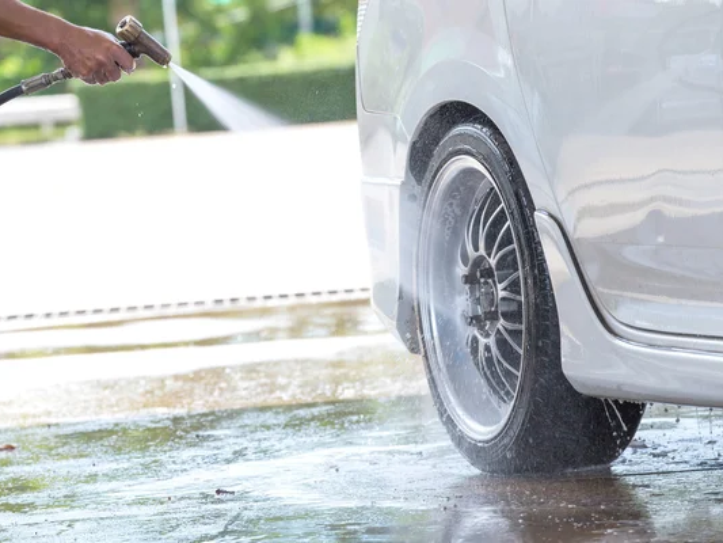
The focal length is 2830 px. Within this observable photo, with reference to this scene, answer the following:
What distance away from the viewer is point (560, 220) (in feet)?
21.7

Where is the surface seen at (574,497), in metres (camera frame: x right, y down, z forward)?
(0.52, 0.55, 6.95)

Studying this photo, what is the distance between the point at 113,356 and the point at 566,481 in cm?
578

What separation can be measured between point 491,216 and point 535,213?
2.94ft

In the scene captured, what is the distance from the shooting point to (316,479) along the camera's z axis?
25.9ft

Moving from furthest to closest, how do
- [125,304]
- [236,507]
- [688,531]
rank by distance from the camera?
1. [125,304]
2. [236,507]
3. [688,531]

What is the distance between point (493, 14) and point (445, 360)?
1.48 meters

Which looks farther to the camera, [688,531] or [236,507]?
[236,507]

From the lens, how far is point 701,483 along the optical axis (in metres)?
7.16

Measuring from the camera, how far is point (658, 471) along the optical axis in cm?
751

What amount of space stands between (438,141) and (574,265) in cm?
153

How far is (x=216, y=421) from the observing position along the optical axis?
9.92 meters

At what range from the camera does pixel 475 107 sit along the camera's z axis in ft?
24.6

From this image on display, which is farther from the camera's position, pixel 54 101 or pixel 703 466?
pixel 54 101

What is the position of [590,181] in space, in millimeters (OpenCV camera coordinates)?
(515, -203, 6354)

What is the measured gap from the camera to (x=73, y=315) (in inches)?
610

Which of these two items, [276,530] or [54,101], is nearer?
[276,530]

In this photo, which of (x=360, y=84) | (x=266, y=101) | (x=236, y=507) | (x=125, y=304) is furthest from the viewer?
(x=266, y=101)

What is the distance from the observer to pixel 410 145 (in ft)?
26.5

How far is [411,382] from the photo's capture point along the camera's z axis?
425 inches

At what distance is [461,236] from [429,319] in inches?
13.1

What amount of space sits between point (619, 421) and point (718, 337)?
1.54 m

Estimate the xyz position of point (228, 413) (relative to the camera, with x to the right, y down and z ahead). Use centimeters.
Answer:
(-48, 51, 1019)
